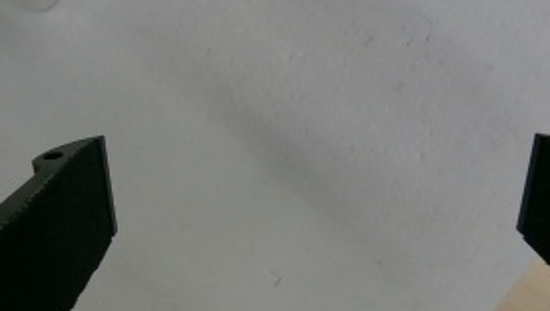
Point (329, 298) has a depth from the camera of twenty-three centimetres.
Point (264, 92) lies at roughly twenty-one centimetres from the camera.
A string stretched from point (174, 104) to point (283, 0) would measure seven centimetres.
